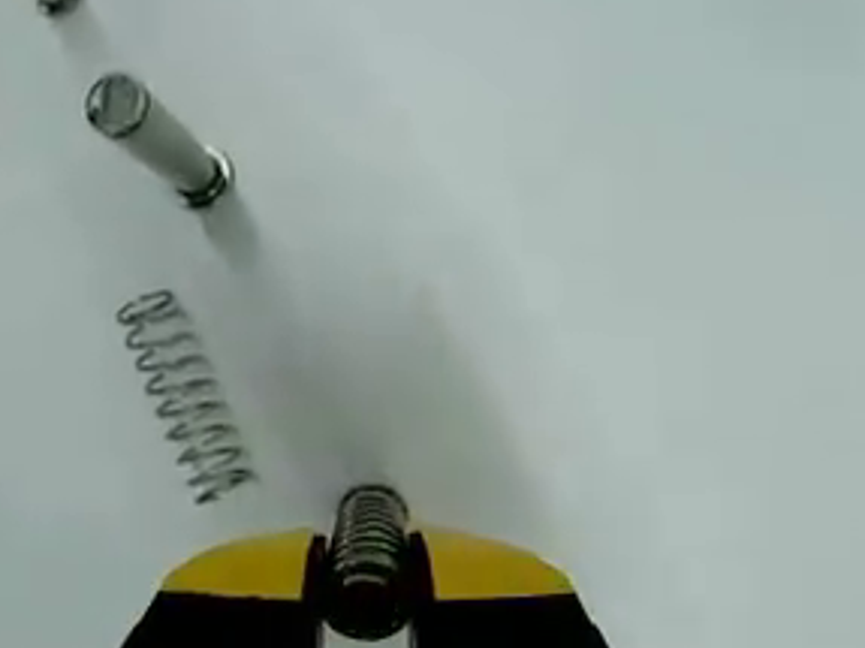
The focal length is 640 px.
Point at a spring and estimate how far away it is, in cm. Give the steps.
Location: (182, 387)
Edge pixels: (141, 296), (229, 490)
Span in the image = sqrt((229 - 141)^2 + (490 - 296)^2) = 213 px
Real span: about 5.4 cm
Distance = focal length * real span / span in the image = 640 * 5.4 / 213 = 16.2 cm
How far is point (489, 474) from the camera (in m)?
0.14
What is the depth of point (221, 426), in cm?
15.0
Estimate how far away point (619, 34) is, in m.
0.16
